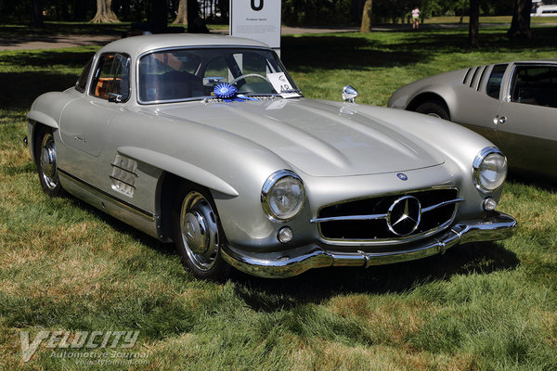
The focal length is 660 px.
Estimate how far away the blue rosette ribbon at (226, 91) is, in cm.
484.4
